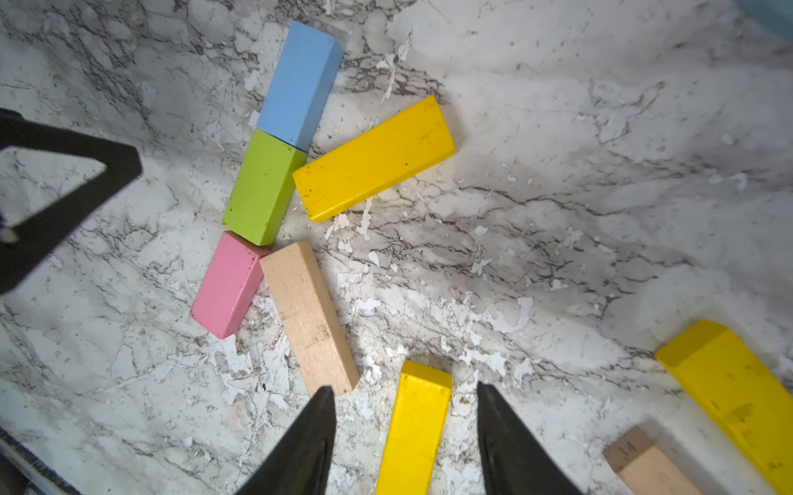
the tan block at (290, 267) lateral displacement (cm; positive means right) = -7
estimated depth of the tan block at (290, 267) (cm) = 17
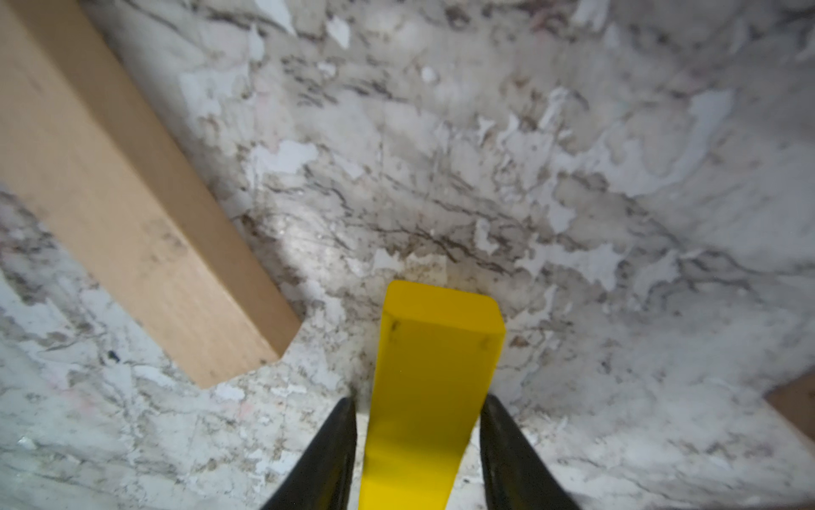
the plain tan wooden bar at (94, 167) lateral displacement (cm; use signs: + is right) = -6
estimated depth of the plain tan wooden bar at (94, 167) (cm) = 6
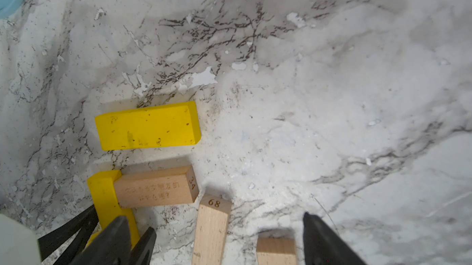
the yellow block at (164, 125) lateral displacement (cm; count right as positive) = -4
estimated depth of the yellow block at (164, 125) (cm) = 18
